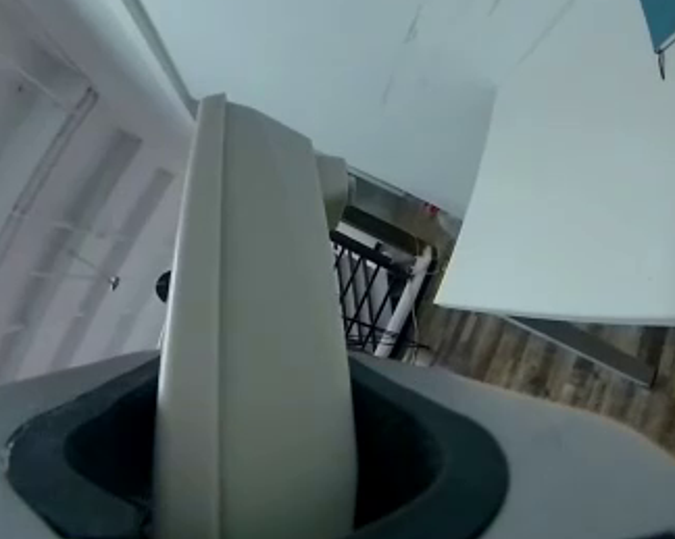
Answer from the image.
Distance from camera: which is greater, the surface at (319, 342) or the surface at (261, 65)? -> I think the surface at (261, 65).
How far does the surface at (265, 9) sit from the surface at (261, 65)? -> They're about 34 centimeters apart.
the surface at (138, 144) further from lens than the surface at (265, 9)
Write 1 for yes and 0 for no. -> 1
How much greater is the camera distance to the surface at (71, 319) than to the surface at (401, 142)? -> Roughly 200 centimeters.
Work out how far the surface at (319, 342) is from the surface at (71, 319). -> Close to 476 centimeters.
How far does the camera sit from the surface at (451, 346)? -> The camera is 205 centimeters from the surface at (451, 346).
